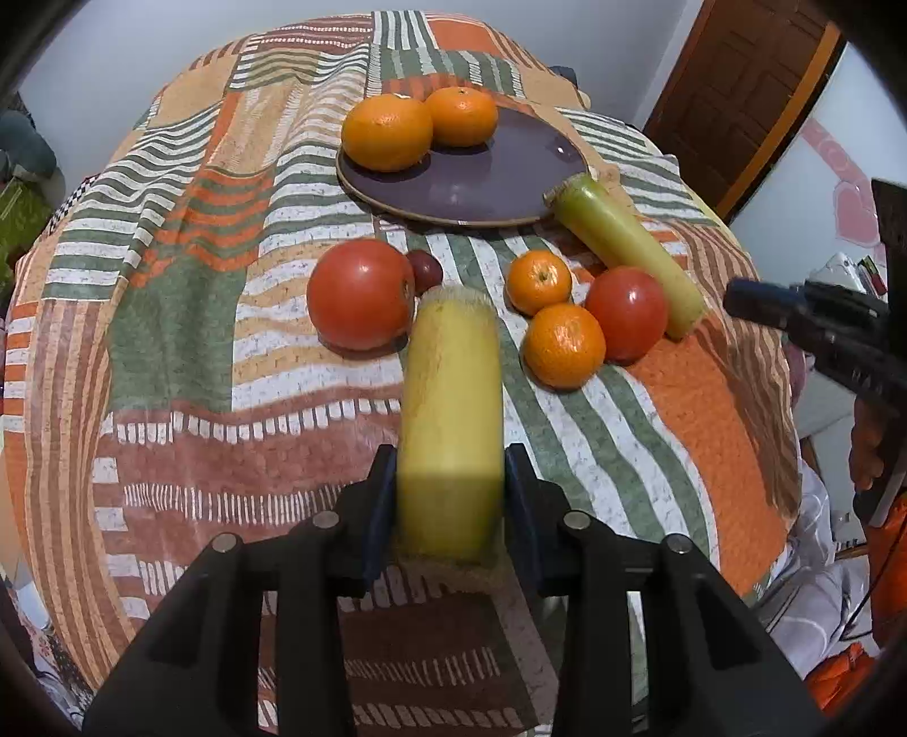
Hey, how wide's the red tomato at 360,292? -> Something like 45 mm.
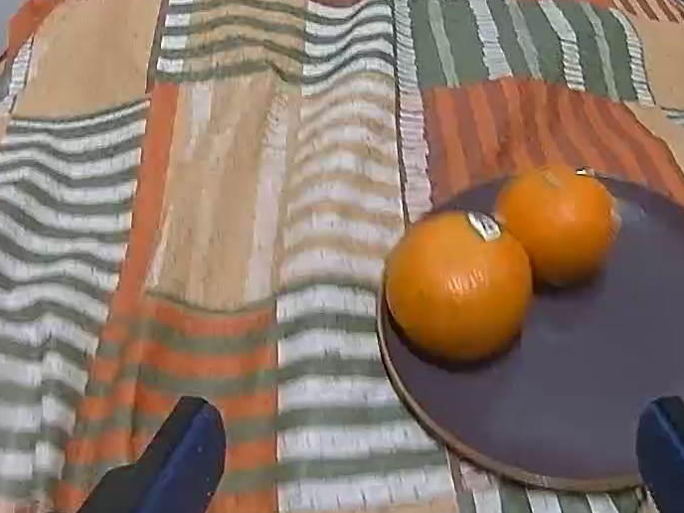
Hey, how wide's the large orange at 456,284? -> Something like 65 mm.
